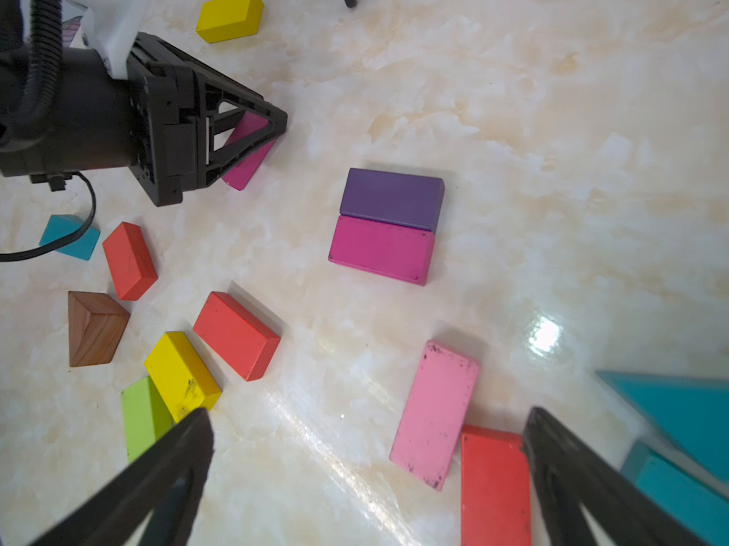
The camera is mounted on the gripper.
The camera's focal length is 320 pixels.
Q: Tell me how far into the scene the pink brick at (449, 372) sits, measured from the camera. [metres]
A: 0.163 metres.
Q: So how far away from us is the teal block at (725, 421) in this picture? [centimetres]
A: 11.2 centimetres.
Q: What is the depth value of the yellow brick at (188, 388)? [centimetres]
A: 22.0 centimetres.
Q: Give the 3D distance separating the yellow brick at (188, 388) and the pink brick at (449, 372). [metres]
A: 0.177 metres.
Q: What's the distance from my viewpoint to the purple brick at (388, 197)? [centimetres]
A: 19.2 centimetres.
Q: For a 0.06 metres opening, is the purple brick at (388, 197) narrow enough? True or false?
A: True.
